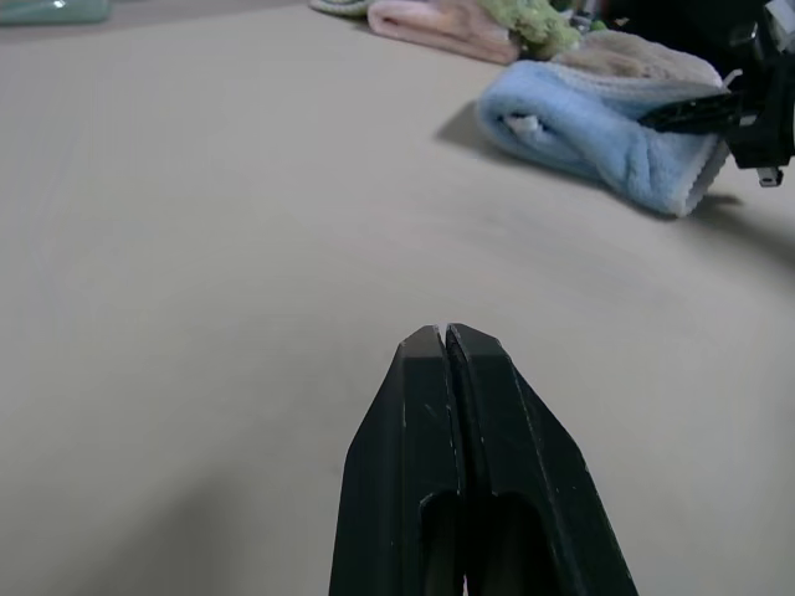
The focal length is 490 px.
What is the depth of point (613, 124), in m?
0.323
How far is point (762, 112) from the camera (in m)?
0.280
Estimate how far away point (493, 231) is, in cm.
26.3
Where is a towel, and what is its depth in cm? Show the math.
Pixel: (564, 118)
Endpoints: (479, 120), (727, 155)
Size in pixels = √((727 − 479)² + (155 − 120)²) = 250 px
Real size ≈ 16.2 cm
Distance from the camera = focal length × real size / size in pixels = 490 × 16.2 / 250 = 31.8 cm
